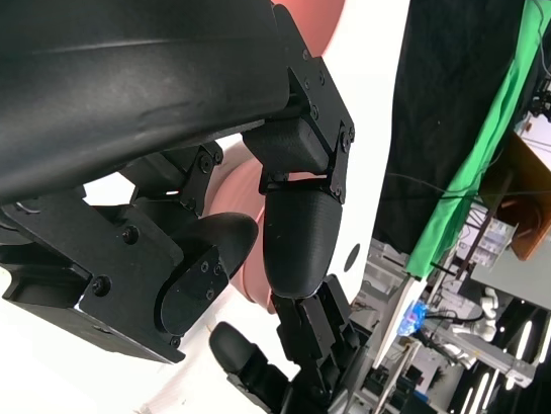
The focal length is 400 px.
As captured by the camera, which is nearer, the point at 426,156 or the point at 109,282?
the point at 109,282

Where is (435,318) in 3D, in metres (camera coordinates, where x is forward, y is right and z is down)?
(3.061, 1.252, 0.873)

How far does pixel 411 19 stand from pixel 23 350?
0.822m

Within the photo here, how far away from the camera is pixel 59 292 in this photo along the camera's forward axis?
0.080 meters

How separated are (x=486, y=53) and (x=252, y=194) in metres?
0.691

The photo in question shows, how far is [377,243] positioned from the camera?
48.35 inches

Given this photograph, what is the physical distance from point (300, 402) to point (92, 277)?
0.220m

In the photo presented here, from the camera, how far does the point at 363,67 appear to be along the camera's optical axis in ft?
1.474

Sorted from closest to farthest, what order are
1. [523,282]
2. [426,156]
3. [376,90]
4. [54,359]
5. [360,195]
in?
[54,359]
[376,90]
[360,195]
[426,156]
[523,282]

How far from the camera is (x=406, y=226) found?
44.07 inches

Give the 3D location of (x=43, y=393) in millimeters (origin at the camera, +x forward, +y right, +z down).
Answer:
(243, -138, 111)

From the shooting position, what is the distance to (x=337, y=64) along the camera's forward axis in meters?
0.391

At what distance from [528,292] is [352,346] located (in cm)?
139.9

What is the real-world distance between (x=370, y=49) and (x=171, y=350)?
429mm

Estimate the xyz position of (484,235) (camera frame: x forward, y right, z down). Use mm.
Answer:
(1042, 561, 76)

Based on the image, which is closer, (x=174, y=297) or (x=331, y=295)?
(x=174, y=297)

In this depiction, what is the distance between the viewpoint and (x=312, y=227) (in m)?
0.126

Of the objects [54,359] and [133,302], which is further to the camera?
[54,359]

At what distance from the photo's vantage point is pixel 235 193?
29.3 cm

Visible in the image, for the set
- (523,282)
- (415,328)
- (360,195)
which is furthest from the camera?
(415,328)

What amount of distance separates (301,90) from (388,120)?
543 millimetres

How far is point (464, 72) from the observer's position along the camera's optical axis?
0.790 meters

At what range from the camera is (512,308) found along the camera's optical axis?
4240 mm
